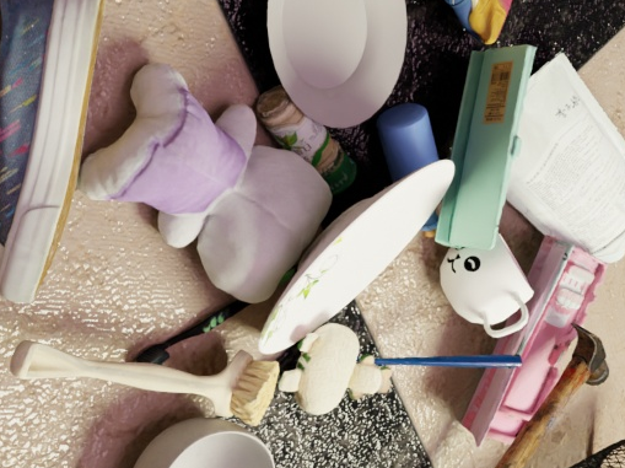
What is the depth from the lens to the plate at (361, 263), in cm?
96.7
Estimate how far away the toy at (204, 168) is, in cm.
89.0
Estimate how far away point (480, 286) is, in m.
1.080
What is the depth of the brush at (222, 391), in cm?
87.7
